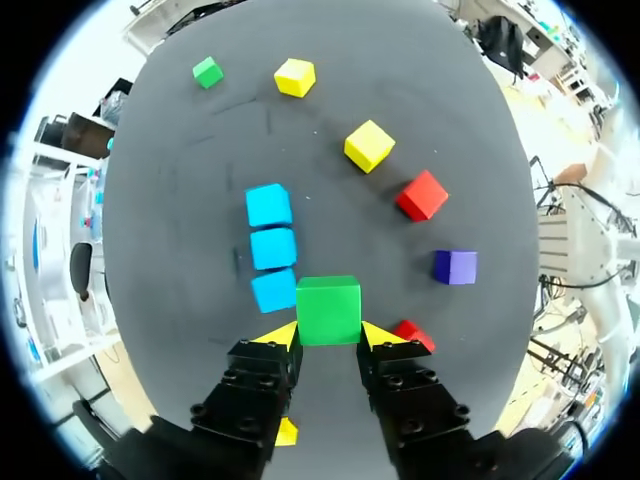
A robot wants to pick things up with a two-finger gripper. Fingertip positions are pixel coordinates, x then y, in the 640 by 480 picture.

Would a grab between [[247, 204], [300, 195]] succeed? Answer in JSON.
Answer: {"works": true}

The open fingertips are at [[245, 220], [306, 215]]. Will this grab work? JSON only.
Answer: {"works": true}

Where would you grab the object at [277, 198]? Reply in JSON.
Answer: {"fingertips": [[246, 215], [302, 204]]}

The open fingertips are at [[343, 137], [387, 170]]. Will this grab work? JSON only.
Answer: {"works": true}

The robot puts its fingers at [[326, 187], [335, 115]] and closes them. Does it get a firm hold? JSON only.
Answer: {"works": false, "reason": "slips"}

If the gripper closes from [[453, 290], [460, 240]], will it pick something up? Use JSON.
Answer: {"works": true}

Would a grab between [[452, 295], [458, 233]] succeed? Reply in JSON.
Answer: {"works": true}

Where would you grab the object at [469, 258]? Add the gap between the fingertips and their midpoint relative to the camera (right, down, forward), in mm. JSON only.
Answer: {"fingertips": [[446, 235], [453, 293]], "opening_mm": 58, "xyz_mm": [117, 20, 179]}

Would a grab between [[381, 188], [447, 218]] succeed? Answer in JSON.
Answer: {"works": true}

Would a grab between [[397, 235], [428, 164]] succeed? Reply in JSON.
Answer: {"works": true}

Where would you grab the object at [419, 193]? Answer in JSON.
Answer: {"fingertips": [[397, 178], [436, 219]]}

